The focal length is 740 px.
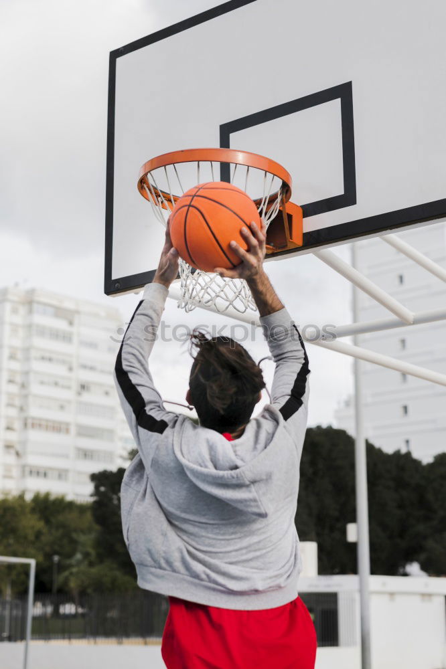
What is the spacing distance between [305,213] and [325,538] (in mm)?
23675

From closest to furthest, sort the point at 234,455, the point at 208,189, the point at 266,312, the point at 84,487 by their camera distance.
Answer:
the point at 234,455
the point at 266,312
the point at 208,189
the point at 84,487

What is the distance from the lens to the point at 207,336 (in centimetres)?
213

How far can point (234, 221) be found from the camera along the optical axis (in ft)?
8.52

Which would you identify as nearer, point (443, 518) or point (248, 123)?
point (248, 123)

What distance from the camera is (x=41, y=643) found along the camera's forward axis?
16.8m

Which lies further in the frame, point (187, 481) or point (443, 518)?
point (443, 518)

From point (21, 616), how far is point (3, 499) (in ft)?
68.6

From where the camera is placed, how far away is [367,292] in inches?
163

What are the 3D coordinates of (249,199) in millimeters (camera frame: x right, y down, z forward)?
(99, -510, 2785)

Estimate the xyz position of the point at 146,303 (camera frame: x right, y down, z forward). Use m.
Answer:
(-0.23, -0.10, 2.27)

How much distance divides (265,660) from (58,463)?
191 feet

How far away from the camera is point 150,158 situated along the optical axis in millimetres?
4293

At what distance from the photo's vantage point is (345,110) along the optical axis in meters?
3.65

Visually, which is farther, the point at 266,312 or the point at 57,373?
the point at 57,373

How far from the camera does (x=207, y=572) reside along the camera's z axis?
190cm

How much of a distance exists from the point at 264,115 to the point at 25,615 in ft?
61.2

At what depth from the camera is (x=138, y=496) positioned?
204cm

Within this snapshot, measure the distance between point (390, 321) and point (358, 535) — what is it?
24.5 ft

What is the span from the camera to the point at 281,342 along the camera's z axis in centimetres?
221

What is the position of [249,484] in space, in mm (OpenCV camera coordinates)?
(66, 374, 1849)

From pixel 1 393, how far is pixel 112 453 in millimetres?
10442

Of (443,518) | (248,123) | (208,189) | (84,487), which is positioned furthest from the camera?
(84,487)
